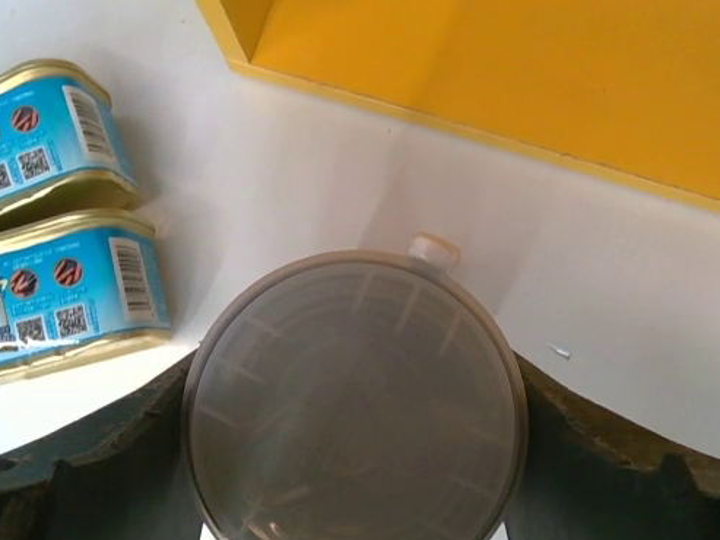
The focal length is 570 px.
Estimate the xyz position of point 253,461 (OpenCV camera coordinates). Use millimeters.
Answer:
(-20, 36, 105)

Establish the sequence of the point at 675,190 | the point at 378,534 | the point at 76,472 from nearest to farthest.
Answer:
the point at 76,472 → the point at 378,534 → the point at 675,190

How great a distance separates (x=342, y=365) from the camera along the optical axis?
10.8cm

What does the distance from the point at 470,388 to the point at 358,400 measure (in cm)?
2.1

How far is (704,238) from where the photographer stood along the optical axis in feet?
0.819

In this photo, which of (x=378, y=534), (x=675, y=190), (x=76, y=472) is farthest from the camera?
(x=675, y=190)

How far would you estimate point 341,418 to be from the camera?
0.106 metres

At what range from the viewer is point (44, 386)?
0.253 m

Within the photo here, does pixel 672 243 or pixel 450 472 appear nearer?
pixel 450 472

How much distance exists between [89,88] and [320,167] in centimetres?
10.2

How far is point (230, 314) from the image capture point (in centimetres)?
11.1

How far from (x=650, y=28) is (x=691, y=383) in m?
0.159

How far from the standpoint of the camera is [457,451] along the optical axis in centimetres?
10.5

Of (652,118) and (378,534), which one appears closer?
(378,534)

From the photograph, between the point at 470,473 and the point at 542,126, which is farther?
the point at 542,126

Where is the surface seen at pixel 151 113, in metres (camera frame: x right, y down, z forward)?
(-0.099, -0.074, 0.273)

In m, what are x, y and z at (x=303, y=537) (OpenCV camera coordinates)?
(-0.011, 0.049, 0.103)

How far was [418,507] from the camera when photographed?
0.103 metres

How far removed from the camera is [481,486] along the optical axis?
4.09 inches

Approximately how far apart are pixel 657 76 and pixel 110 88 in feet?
0.832

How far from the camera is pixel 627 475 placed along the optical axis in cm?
7.2

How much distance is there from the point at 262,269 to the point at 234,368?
0.151m

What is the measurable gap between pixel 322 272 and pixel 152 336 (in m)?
0.136
